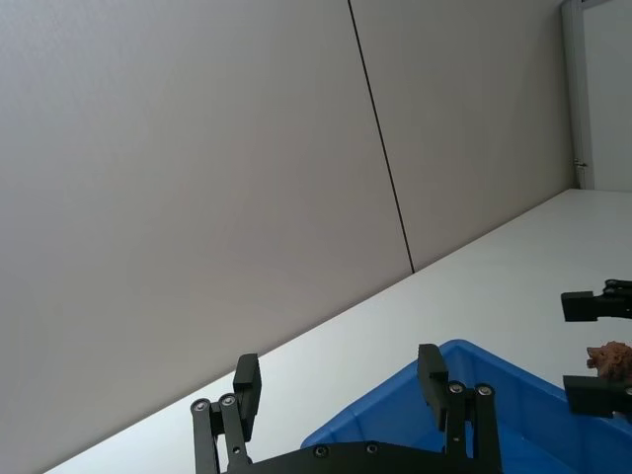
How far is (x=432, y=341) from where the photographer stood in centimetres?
47.4

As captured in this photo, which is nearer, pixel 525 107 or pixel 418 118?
pixel 418 118

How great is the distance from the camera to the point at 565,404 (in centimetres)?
26.4

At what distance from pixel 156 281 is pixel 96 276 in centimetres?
6.3

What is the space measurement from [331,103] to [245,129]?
5.01 inches

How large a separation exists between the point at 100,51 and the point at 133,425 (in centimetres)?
42.6

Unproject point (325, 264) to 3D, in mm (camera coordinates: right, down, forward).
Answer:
(11, 47, 558)

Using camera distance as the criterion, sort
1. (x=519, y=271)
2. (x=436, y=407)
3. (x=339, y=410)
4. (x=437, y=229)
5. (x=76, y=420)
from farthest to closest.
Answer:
(x=437, y=229) > (x=519, y=271) > (x=76, y=420) > (x=339, y=410) > (x=436, y=407)

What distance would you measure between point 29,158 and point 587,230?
2.499 feet

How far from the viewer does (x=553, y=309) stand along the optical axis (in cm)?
47.1

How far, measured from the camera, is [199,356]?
1.610ft

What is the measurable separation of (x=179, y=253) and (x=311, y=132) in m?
0.232

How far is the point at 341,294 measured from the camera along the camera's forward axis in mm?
577

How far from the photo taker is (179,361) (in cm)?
48.1

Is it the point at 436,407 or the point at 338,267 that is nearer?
the point at 436,407

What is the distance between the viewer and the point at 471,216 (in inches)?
26.67

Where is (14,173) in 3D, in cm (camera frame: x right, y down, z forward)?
(-30.9, -5.9, 39.3)

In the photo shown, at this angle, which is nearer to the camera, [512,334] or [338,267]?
[512,334]

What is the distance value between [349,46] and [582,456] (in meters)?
0.508

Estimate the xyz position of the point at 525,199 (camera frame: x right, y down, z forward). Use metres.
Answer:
(0.392, -0.059, 0.727)

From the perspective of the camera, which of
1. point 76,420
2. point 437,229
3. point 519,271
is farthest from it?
point 437,229

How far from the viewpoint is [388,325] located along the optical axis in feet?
1.717

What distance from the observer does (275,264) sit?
1.716 feet
